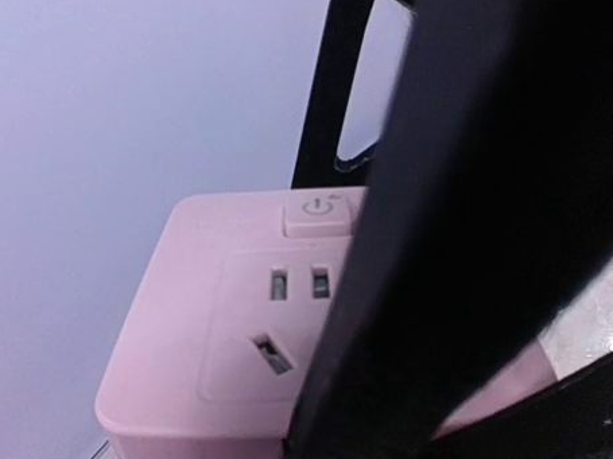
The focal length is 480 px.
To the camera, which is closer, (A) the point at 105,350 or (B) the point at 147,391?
(B) the point at 147,391

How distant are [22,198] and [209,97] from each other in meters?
0.294

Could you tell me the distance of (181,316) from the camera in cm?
6.3

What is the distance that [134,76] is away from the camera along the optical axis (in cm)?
57.7

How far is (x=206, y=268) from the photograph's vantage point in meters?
0.072

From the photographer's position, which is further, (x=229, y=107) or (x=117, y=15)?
(x=229, y=107)

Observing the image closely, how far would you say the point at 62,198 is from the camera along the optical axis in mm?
544

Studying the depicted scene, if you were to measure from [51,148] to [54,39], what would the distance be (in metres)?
0.137

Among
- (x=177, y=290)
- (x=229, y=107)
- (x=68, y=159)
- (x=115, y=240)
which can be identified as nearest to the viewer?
(x=177, y=290)

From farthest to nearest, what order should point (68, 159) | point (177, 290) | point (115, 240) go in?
point (115, 240) → point (68, 159) → point (177, 290)

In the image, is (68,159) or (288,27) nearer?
(68,159)

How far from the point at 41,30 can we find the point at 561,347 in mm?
667

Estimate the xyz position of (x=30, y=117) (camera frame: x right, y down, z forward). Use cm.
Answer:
(-33.7, -13.3, 50.2)

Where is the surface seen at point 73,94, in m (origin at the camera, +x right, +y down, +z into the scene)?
(-0.292, -0.166, 0.531)

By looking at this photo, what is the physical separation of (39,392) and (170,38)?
0.513 meters

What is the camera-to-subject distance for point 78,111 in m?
0.540

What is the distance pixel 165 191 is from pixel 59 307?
21.3 centimetres

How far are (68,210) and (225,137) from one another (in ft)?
0.817

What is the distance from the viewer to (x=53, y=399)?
0.564m

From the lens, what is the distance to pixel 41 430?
553mm

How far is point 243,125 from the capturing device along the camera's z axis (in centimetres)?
69.3

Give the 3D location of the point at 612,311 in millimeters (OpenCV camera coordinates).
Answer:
(281, 78, 373)

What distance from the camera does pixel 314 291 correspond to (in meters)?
0.062
